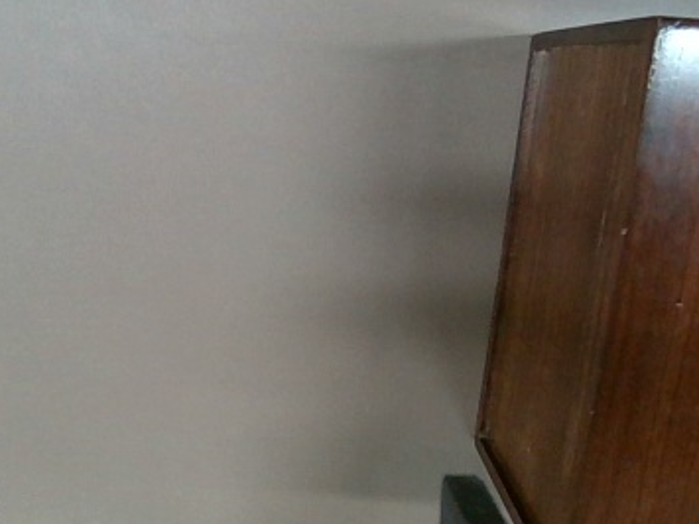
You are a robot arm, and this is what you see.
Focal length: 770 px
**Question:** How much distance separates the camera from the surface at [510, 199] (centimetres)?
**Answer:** 63.5 centimetres

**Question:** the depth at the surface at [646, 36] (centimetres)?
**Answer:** 41.6 centimetres

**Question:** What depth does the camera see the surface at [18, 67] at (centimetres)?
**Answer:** 58.0 centimetres

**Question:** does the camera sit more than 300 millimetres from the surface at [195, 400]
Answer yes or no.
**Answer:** Yes

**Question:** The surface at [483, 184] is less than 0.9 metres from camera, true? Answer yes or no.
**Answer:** Yes

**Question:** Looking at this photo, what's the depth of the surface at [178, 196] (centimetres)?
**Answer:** 61.5 centimetres

